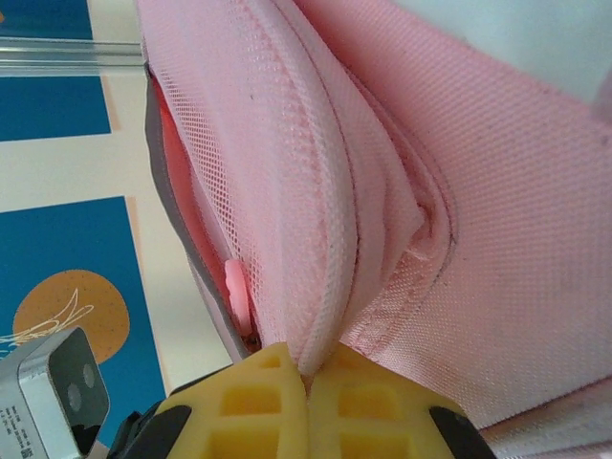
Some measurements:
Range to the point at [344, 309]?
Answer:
roughly 7.7 cm
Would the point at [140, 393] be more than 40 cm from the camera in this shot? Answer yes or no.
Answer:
yes
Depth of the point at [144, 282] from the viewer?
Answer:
roughly 64.7 cm
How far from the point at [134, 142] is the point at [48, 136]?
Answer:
roughly 12.8 cm
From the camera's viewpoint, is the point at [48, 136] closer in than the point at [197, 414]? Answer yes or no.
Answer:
no
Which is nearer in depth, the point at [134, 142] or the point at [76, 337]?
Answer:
the point at [76, 337]
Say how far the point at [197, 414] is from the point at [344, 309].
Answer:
roughly 3.3 cm
